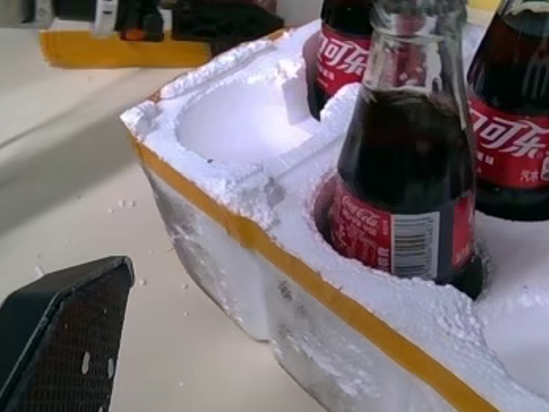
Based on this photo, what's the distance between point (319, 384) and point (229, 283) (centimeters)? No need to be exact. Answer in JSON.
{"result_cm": 6}
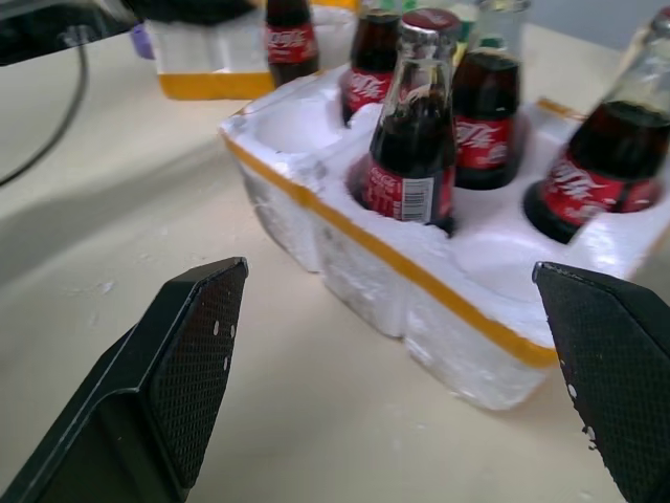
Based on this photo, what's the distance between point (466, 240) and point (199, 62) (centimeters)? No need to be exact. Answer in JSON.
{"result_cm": 39}
